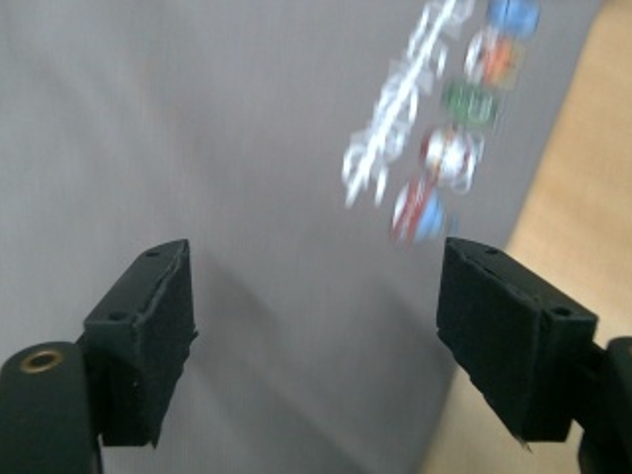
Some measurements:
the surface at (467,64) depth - 16 cm
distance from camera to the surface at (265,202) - 14 cm
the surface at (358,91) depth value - 15 cm
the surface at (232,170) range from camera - 14 cm
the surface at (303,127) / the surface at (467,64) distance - 7 cm
